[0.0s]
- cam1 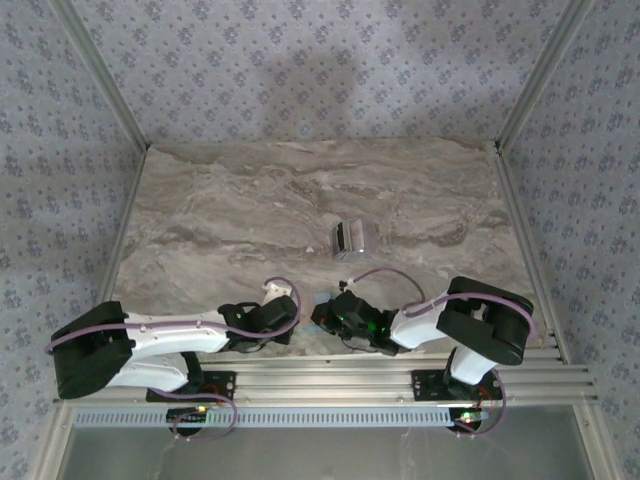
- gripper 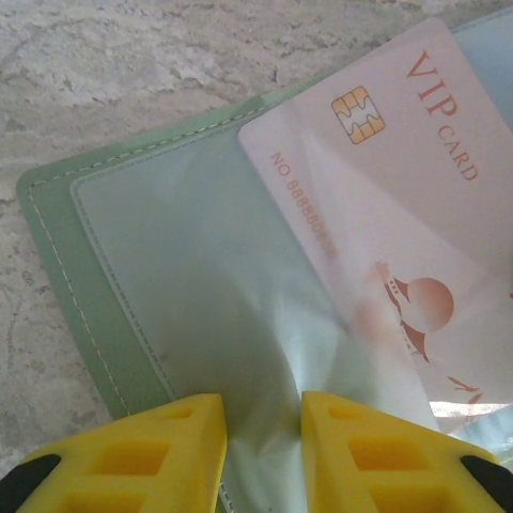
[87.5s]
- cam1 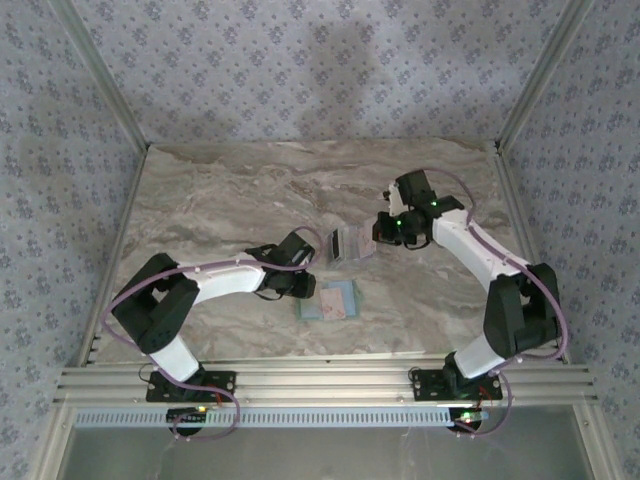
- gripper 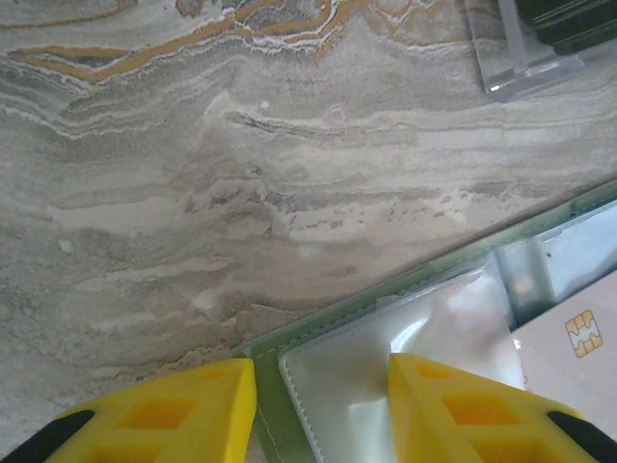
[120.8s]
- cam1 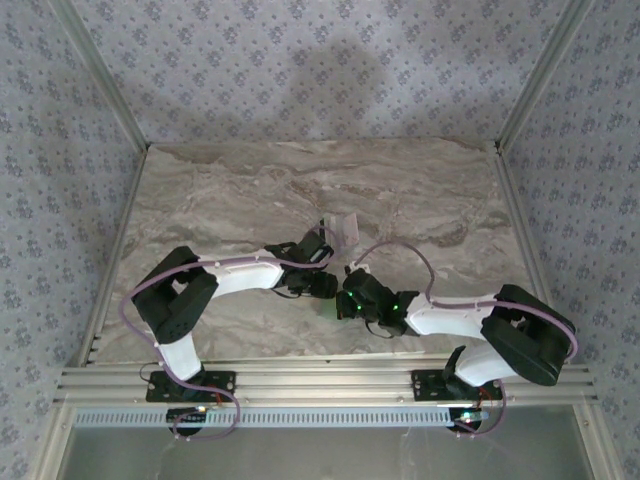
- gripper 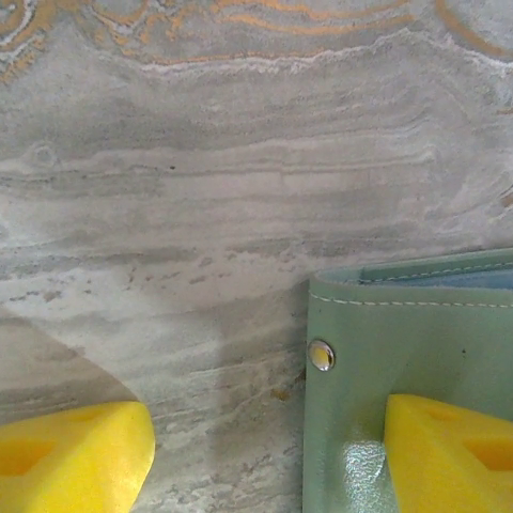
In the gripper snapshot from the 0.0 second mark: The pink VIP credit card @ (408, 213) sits 0.056 metres from the gripper's fingertips.
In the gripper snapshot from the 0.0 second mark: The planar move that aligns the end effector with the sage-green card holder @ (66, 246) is 0.042 metres left and 0.034 metres up.
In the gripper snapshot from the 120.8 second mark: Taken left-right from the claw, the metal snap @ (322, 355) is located 0.013 metres right.
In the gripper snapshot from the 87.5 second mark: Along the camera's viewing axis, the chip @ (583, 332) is 0.103 metres out.
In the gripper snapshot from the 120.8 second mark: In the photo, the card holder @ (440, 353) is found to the right of the gripper.
